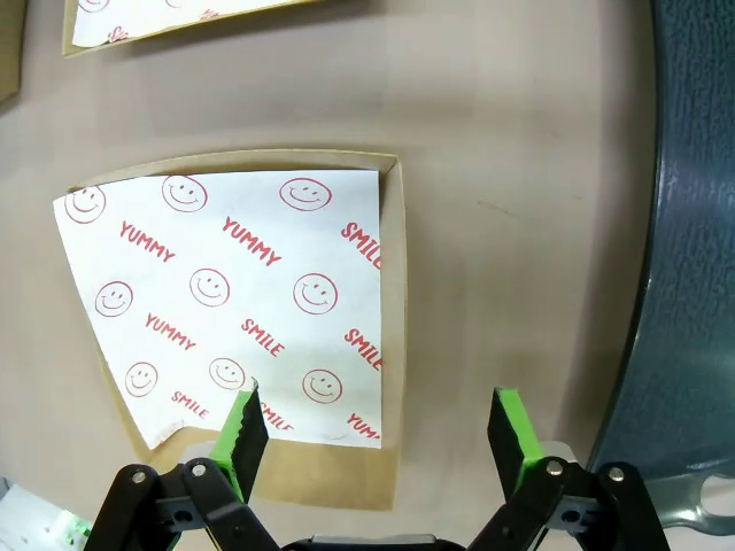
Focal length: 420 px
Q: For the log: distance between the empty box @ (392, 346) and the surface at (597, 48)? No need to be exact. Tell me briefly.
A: That's roughly 0.14 metres.
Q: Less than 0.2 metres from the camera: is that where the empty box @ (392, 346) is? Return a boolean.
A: true
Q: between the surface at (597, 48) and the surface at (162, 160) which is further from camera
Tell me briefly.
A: That's the surface at (162, 160).
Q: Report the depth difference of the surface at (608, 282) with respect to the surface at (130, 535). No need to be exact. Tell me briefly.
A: The surface at (608, 282) sits 0.08 metres further back.
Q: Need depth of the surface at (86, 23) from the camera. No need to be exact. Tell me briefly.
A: Looks like 0.11 metres.
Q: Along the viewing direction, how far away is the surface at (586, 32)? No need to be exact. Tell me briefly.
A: Its depth is about 0.12 metres.
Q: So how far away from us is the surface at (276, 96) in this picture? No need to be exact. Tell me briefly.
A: 0.14 metres or so.
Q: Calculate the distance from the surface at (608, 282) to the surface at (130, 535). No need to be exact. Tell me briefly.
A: About 0.17 metres apart.
